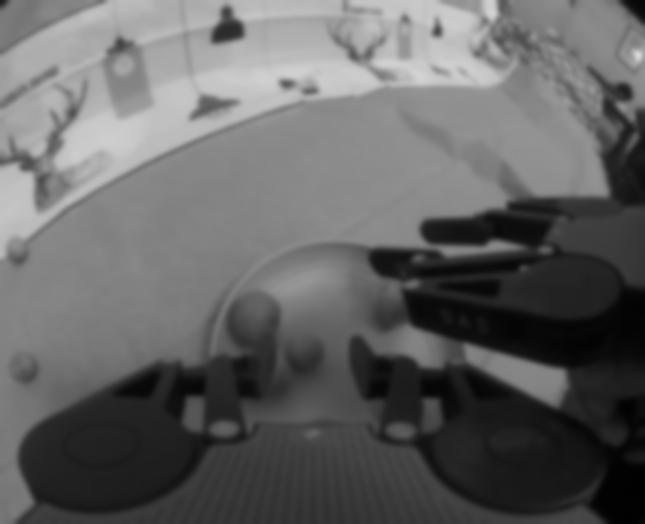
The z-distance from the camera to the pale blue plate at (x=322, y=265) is 25.5 cm.
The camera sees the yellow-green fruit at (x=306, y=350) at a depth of 20.8 cm.
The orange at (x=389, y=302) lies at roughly 22.8 cm from the camera.
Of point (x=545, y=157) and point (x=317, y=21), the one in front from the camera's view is point (x=317, y=21).
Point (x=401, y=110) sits 42.6 cm from the camera.
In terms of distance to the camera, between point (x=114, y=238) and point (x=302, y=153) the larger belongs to point (x=302, y=153).
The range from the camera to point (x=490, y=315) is 8.6 cm.
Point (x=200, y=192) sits 28.5 cm from the camera.
